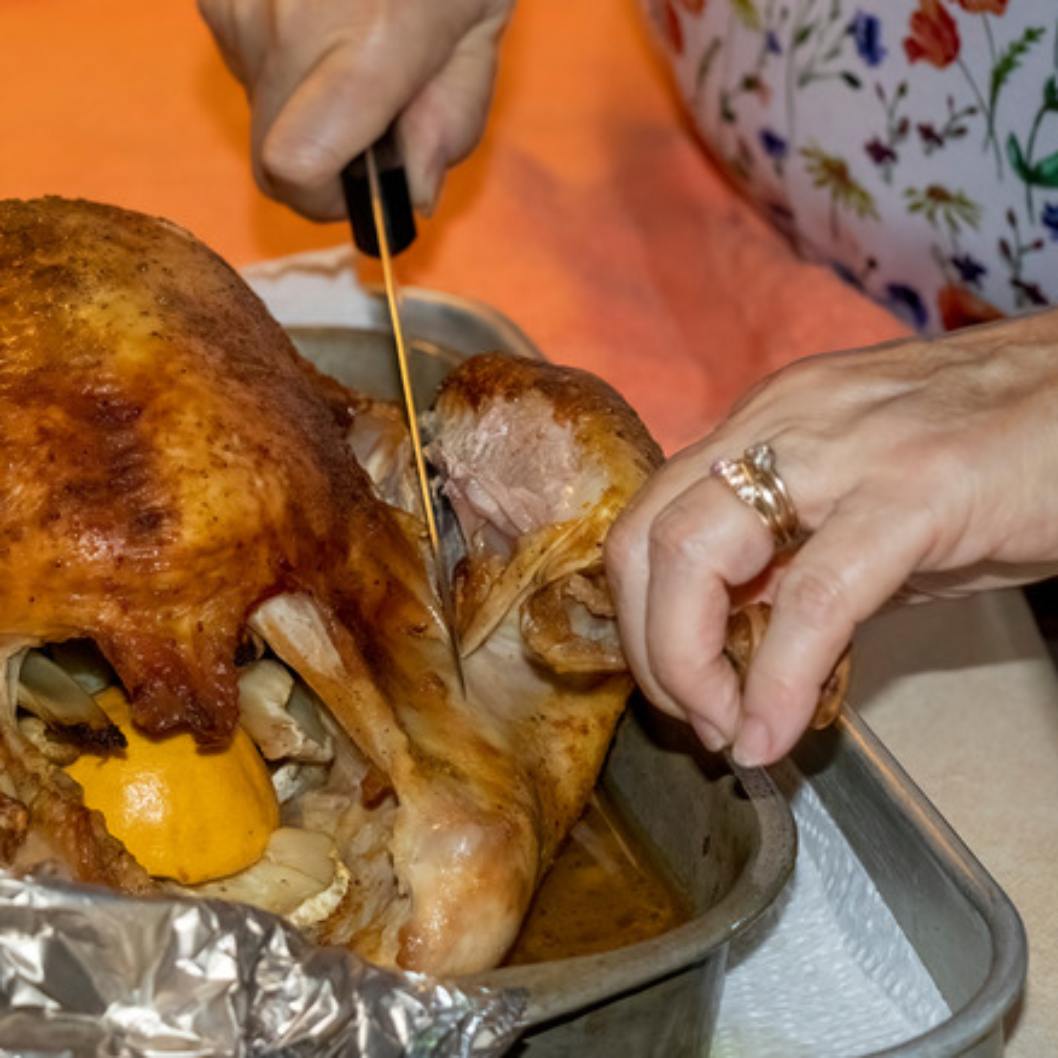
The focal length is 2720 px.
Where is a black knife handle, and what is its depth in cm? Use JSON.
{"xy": [390, 199], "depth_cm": 92.5}
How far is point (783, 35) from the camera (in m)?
1.012
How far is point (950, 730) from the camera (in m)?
0.868
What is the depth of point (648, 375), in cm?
104.5
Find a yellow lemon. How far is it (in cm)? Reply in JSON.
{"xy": [179, 800], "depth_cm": 74.2}
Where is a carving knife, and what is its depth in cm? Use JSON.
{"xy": [387, 240], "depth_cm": 91.4}
